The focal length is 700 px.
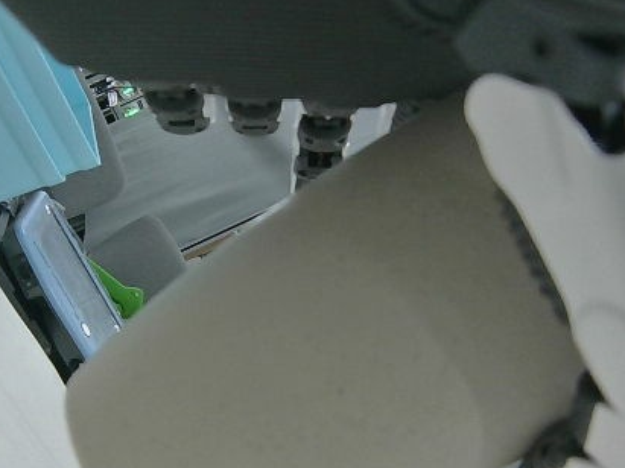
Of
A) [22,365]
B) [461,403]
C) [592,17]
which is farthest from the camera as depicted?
[22,365]

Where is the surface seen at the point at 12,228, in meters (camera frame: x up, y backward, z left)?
(0.006, -0.667, 0.293)

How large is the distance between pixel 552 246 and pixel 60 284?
0.67 meters

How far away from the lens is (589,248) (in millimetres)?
84

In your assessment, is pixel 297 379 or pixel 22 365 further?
pixel 22 365

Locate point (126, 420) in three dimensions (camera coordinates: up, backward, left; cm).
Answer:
(-3.5, -12.7, 3.5)

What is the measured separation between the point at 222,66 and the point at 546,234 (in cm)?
4.4

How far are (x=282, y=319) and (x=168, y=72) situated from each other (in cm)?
4.8

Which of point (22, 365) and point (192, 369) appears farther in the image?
point (22, 365)

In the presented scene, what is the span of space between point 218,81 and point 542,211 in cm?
4.3

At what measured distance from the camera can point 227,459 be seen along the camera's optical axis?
0.12 m

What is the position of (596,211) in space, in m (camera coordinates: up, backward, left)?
(0.002, -0.081, -0.031)

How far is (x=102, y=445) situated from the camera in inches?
5.08

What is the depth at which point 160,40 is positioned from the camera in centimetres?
8.3

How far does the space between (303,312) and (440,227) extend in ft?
0.09

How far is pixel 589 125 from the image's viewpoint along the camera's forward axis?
0.08 meters

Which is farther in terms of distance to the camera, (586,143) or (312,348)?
(312,348)

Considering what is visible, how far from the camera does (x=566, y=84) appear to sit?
7.5 cm

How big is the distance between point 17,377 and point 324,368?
0.46 meters

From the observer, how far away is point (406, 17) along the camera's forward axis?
80mm

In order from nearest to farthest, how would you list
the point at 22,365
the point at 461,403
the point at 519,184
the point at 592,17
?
the point at 592,17 < the point at 519,184 < the point at 461,403 < the point at 22,365

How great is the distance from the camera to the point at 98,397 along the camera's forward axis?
13.2 cm

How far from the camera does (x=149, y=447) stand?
125mm
